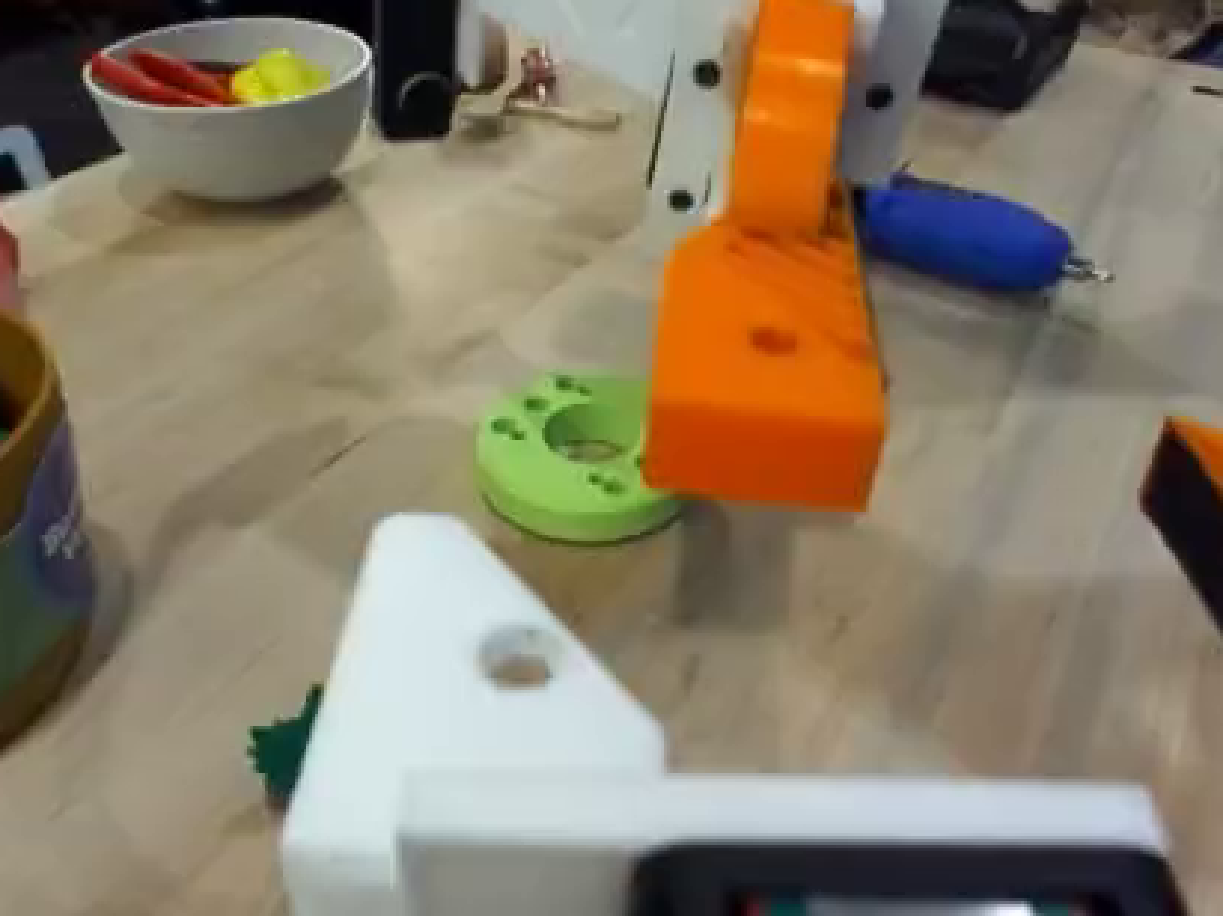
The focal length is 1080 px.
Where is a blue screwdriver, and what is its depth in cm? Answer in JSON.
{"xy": [965, 233], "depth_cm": 54.3}
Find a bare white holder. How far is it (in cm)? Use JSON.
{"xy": [492, 694], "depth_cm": 14.1}
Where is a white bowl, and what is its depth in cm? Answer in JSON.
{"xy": [233, 114], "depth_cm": 54.3}
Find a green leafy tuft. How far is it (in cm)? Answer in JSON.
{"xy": [275, 736], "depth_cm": 30.0}
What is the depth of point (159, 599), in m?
0.38
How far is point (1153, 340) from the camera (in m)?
0.53
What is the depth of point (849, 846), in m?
0.11
